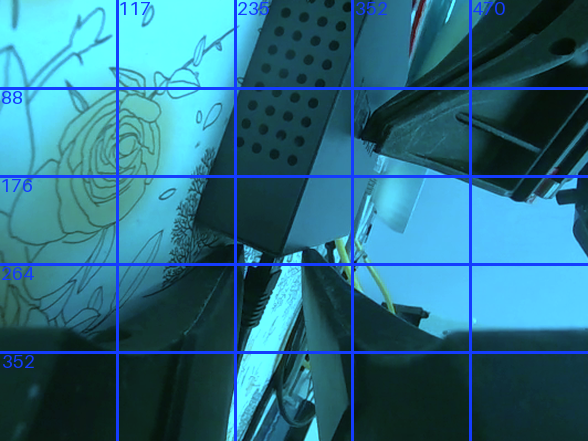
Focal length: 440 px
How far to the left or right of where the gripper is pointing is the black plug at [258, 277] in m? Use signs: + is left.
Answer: +0.004
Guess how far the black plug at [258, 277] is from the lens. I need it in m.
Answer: 0.143
